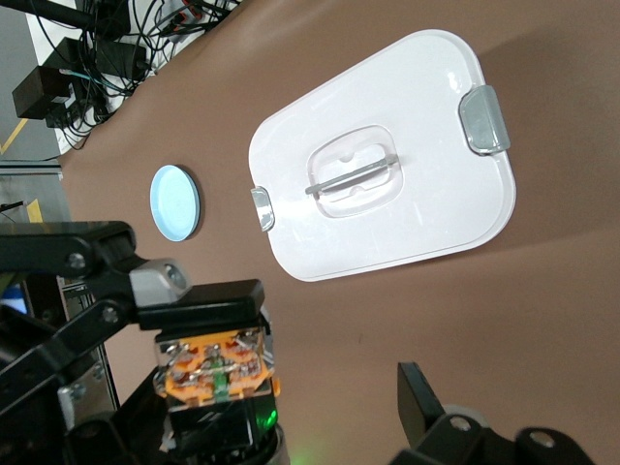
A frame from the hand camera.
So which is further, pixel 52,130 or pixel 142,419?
Pixel 52,130.
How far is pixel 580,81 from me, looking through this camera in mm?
438 millimeters.
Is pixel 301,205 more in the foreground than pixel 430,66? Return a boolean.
False
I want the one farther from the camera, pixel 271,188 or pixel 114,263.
Pixel 271,188.
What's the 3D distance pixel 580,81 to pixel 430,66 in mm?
200 millimeters.
